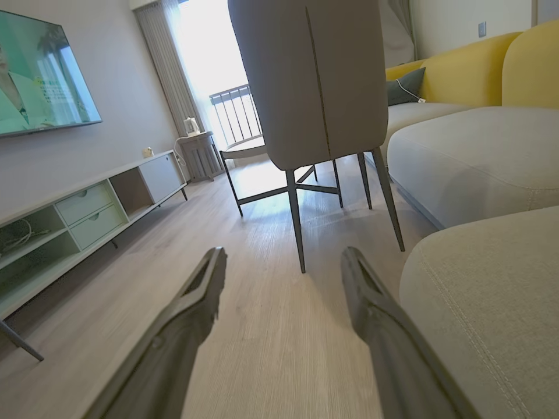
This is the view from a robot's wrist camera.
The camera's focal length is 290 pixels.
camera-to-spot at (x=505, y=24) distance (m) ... 1.79
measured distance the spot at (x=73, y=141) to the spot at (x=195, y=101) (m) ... 1.83
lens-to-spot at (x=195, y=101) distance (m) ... 3.67
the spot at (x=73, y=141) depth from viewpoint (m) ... 2.13
